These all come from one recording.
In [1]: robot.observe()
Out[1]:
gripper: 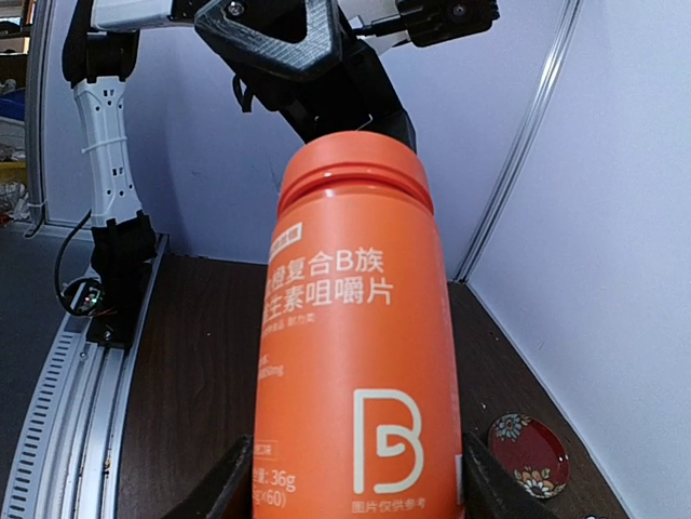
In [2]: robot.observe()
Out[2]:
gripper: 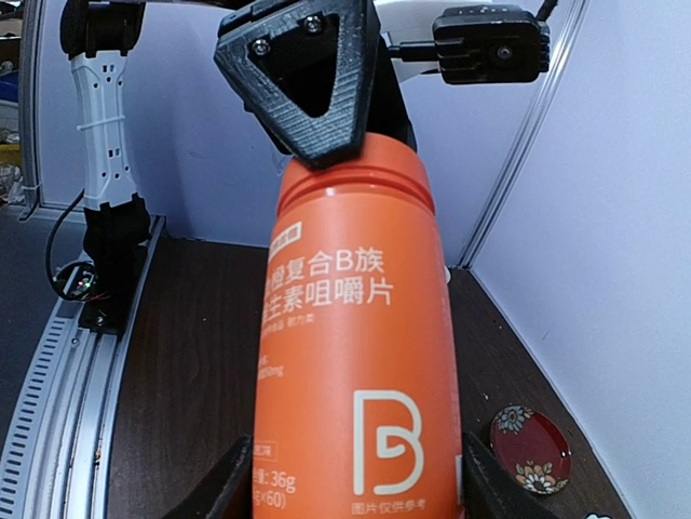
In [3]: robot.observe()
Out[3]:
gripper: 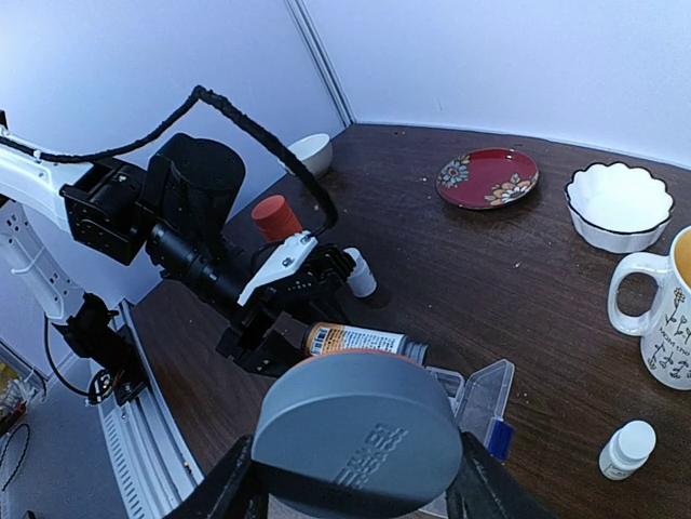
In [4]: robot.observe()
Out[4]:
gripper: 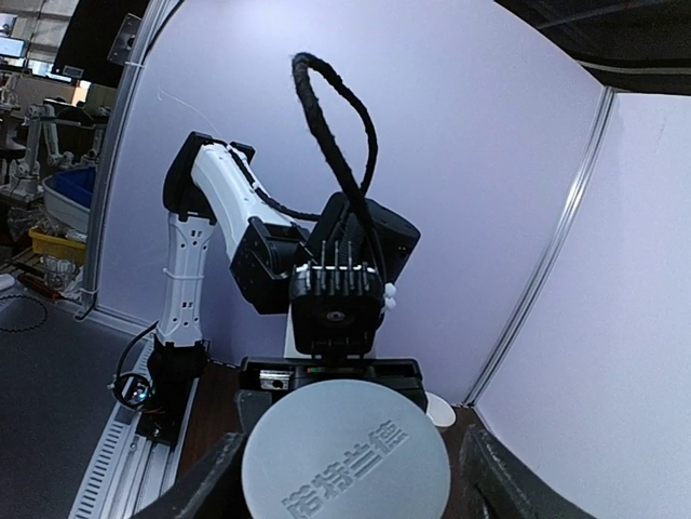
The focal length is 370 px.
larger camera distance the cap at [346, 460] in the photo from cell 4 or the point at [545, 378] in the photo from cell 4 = point at [545, 378] in the photo from cell 4
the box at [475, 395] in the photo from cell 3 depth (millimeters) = 278
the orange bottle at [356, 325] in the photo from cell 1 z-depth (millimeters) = 73
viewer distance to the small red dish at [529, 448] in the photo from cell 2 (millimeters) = 450
